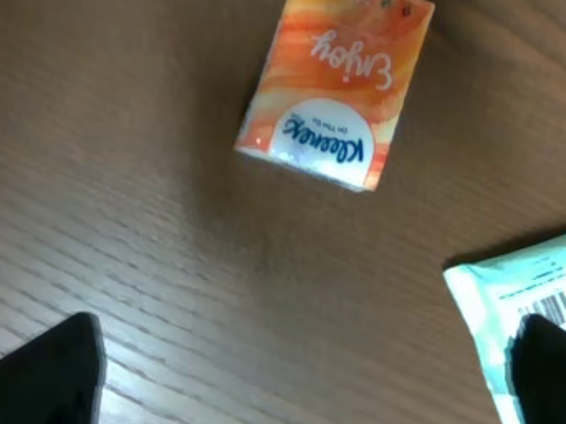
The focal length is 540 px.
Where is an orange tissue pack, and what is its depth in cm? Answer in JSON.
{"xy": [351, 30], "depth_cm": 19.3}
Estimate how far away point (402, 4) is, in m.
0.20
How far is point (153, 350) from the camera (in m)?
0.20
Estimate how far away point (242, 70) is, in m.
0.21
